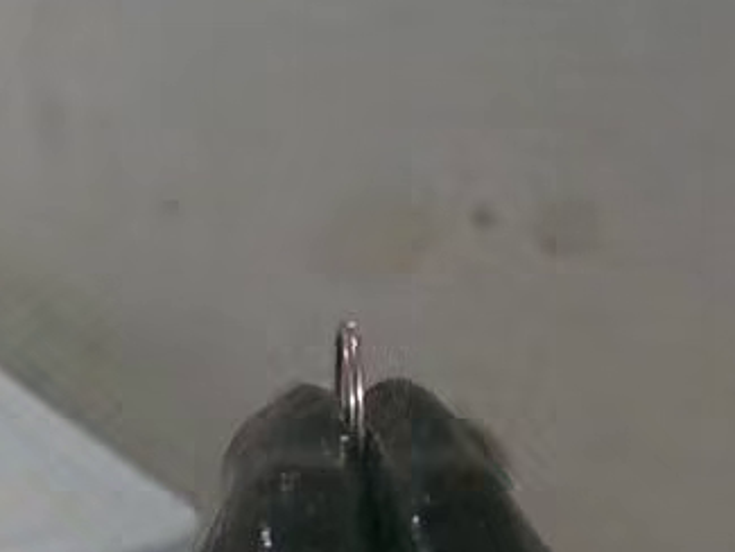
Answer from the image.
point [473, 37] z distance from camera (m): 0.392
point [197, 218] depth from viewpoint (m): 0.558
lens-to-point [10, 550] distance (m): 0.388
